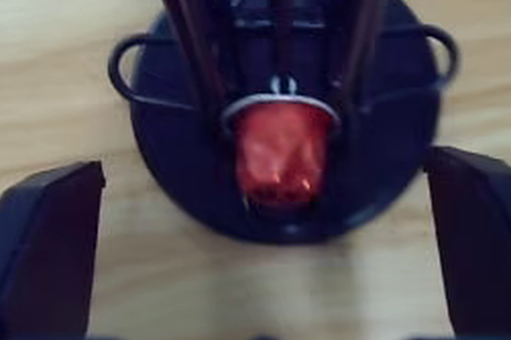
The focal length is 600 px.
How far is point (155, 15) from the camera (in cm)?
23.4
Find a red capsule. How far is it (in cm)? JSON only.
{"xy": [281, 153], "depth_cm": 17.6}
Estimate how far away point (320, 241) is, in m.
0.20
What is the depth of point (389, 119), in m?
0.21
